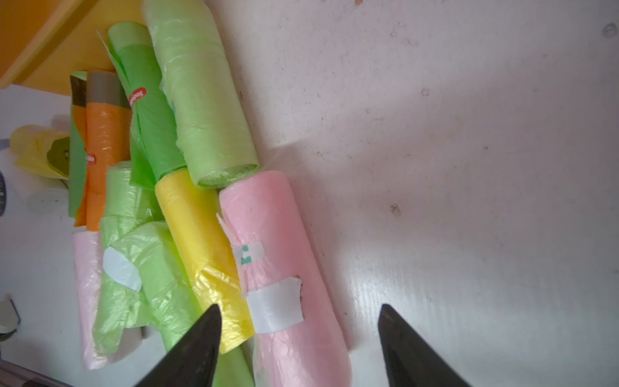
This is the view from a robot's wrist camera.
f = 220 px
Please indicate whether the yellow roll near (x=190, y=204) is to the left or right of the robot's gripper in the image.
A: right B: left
B

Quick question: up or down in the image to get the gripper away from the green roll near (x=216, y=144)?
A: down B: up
A

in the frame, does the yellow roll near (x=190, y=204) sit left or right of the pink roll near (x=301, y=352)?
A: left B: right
A

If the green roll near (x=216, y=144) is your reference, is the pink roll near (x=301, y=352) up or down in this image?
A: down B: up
A

